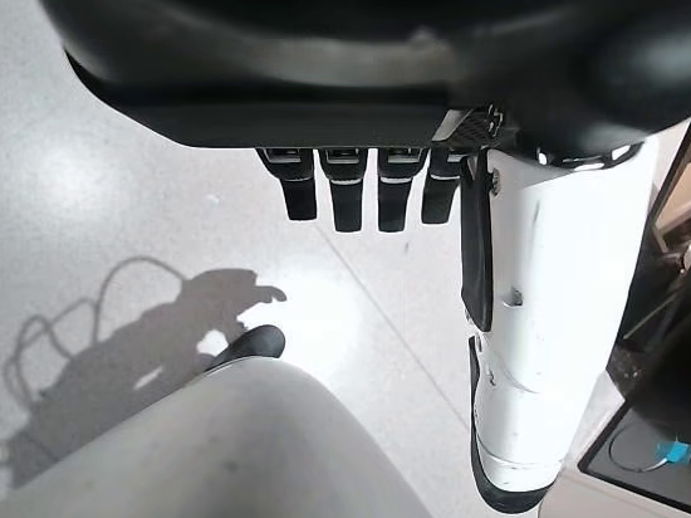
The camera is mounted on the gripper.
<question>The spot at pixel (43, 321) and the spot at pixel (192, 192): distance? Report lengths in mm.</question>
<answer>236 mm.</answer>
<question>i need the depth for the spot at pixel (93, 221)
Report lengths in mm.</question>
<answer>555 mm.</answer>
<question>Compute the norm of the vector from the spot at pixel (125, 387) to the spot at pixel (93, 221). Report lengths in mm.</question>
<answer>217 mm.</answer>
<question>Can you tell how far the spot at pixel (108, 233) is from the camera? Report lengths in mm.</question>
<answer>558 mm.</answer>
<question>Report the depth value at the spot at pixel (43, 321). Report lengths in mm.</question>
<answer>526 mm.</answer>
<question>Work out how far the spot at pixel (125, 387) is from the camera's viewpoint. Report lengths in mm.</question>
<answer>540 mm.</answer>
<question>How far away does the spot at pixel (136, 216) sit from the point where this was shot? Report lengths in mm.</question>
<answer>568 mm.</answer>
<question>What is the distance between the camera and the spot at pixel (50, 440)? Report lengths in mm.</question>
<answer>514 mm.</answer>
